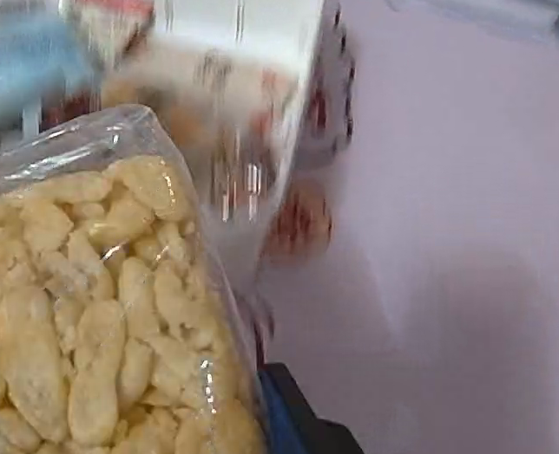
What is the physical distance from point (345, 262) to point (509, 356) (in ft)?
0.392

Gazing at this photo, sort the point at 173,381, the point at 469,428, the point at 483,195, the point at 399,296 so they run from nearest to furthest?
the point at 173,381, the point at 469,428, the point at 399,296, the point at 483,195

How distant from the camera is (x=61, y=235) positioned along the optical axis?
0.101m

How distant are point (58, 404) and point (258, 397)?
42mm

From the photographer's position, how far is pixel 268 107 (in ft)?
1.168

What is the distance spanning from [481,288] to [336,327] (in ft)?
0.337

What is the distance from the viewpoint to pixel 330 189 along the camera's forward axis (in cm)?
34.4

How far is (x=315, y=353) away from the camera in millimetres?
281

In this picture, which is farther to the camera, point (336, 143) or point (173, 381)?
point (336, 143)

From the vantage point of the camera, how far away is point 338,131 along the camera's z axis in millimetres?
374

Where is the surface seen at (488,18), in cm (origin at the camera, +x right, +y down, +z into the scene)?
(21.7, -19.6, 46.5)

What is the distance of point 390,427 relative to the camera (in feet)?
0.867

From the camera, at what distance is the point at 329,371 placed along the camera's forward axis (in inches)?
10.91

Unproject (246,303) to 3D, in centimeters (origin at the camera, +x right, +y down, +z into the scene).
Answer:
(-1.7, 4.2, 29.1)

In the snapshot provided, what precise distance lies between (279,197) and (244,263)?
50 mm

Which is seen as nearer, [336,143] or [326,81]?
[336,143]

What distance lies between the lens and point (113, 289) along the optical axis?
10.0 centimetres

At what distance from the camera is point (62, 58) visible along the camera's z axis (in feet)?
1.066

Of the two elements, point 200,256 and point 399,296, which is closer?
point 200,256

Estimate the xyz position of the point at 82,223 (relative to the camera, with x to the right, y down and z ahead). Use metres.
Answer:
(-0.040, -0.001, 0.103)

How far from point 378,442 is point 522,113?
1.001ft

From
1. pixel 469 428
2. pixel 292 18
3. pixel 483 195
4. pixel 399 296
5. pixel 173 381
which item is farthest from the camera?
pixel 292 18

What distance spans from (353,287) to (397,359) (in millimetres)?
49
